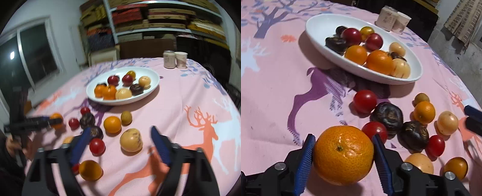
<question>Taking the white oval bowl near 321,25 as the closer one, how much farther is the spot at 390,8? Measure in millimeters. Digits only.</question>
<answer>192</answer>
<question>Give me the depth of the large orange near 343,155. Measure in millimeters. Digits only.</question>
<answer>92</answer>
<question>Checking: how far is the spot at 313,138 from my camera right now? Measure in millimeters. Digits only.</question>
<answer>111</answer>
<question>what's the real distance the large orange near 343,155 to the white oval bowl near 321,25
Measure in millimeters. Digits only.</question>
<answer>285</answer>
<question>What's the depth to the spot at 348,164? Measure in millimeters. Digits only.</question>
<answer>91</answer>
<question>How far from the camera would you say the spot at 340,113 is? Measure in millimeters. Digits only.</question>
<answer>178</answer>
